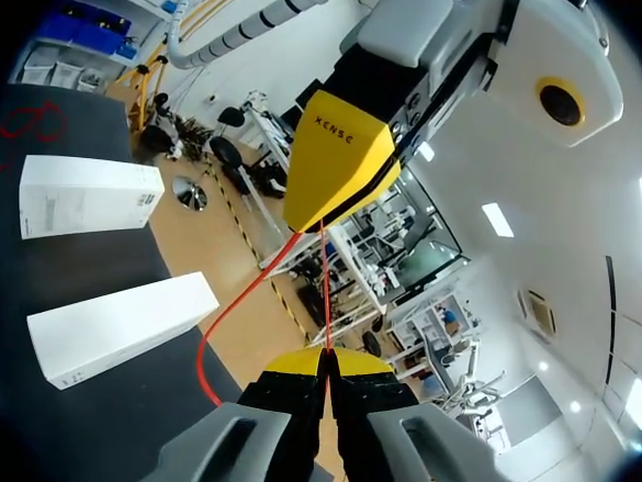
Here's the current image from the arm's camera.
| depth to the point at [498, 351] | 3.32 m |
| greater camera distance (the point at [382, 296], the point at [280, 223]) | The point at [280, 223] |
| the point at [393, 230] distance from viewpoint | 2.84 m |
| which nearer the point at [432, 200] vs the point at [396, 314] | The point at [396, 314] |
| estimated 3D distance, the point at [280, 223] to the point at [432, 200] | 4.18 m |
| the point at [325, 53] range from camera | 2.45 m |
